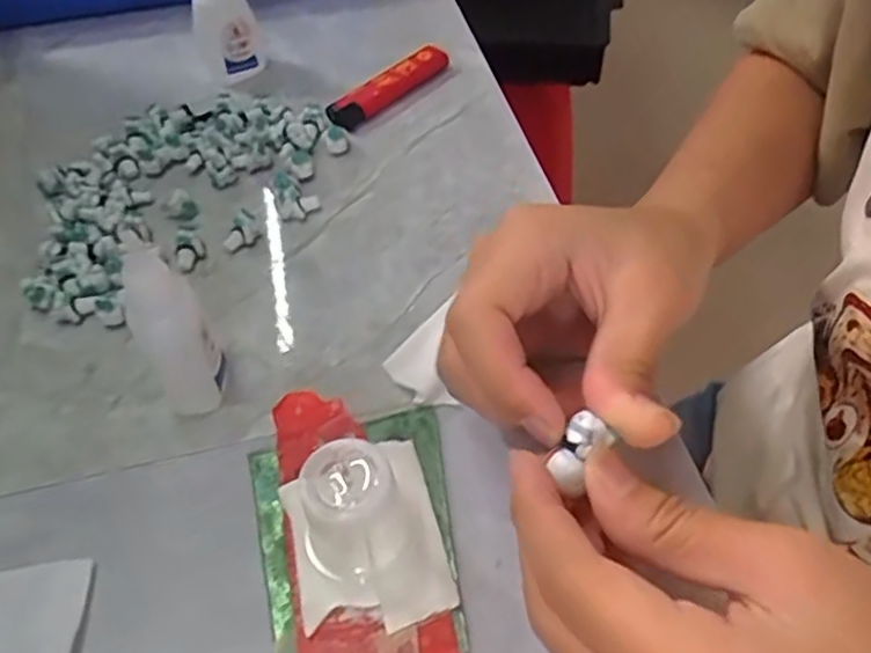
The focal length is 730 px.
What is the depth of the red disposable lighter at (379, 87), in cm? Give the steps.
Endpoints: (333, 123), (443, 51)
True size ≈ 7.2 cm
Size in pixels = √((443 - 333)² + (123 - 51)²) = 131 px
Distance = focal length · true size / size in pixels = 730 · 7.2 / 131 = 40.1 cm
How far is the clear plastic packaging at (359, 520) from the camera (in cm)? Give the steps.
Endpoints: (351, 437), (351, 586)
True size ≈ 4.5 cm
Size in pixels = 586 - 437 = 149 px
Distance = focal length · true size / size in pixels = 730 · 4.5 / 149 = 22.0 cm
